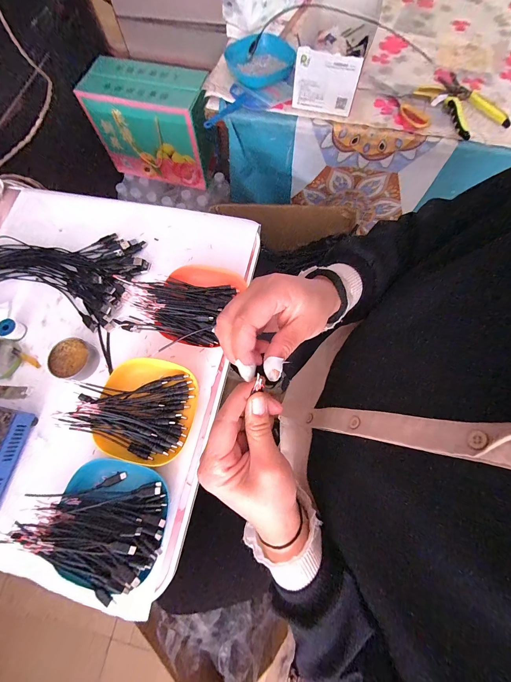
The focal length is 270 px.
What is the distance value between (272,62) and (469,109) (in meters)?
0.419

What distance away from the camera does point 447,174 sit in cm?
59.5

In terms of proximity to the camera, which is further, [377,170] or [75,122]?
[75,122]

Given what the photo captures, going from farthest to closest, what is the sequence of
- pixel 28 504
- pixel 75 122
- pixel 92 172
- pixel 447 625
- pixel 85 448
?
pixel 92 172, pixel 75 122, pixel 85 448, pixel 28 504, pixel 447 625

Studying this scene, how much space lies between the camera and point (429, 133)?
0.537 metres

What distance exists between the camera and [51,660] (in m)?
0.752

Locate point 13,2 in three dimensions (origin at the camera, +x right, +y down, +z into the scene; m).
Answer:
(-0.522, -0.730, 0.587)

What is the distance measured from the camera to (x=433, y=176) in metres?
0.607

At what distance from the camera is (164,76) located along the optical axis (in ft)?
2.336

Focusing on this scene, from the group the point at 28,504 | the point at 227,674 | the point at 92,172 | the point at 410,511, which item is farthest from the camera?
the point at 92,172

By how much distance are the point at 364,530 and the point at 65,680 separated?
1.078 metres

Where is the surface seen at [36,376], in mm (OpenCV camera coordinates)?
(-345, 55, 429)

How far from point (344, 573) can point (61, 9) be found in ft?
3.863

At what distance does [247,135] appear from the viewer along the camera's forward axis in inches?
24.01

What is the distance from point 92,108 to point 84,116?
5.7 cm

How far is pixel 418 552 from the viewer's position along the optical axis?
0.763 feet

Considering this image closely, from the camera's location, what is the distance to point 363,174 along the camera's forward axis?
0.641m

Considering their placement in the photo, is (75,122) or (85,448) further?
(75,122)

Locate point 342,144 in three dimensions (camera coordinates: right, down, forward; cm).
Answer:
(18.6, -41.6, 57.9)

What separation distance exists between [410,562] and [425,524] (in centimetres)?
3.5

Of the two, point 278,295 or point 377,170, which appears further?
point 377,170

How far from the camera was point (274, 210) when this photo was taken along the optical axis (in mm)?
798

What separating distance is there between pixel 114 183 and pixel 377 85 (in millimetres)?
797
